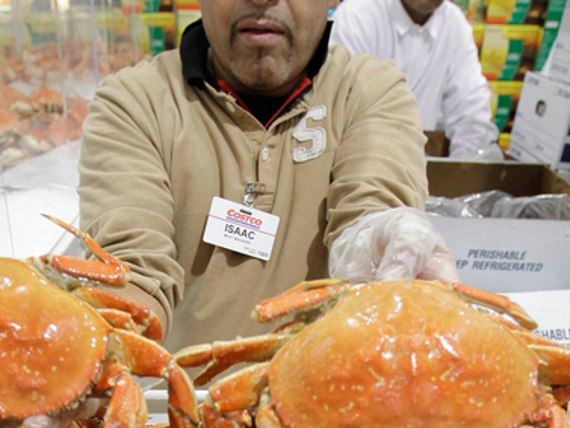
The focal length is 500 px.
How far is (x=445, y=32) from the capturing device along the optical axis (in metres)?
3.51

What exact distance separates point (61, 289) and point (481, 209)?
2.25m

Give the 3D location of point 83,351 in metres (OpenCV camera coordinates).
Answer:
(-0.28, 0.19, 0.69)

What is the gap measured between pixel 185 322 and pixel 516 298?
1.11m

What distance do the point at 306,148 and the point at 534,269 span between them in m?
1.27

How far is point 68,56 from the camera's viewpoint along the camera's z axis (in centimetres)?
324

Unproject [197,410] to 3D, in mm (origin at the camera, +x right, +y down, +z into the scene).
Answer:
(-132, 286, 747)

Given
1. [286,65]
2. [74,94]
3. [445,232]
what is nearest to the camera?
[286,65]

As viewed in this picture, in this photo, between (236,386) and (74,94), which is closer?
(236,386)

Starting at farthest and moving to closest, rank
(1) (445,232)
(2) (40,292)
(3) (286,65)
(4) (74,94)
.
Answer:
(4) (74,94), (1) (445,232), (3) (286,65), (2) (40,292)

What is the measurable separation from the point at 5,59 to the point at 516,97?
416cm

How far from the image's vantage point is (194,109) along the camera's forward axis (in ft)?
4.96

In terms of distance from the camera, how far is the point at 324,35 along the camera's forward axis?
1.55 m

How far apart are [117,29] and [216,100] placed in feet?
8.59

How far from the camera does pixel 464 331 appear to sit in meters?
0.74

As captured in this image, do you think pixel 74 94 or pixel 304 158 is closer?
pixel 304 158

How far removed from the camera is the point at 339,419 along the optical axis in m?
0.70

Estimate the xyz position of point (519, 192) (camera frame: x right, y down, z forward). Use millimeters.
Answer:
(1217, -123, 2769)

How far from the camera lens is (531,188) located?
9.02 feet

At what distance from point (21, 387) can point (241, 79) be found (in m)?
1.06

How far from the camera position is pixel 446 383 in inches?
27.8

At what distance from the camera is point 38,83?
316cm

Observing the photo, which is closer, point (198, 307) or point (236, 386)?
point (236, 386)
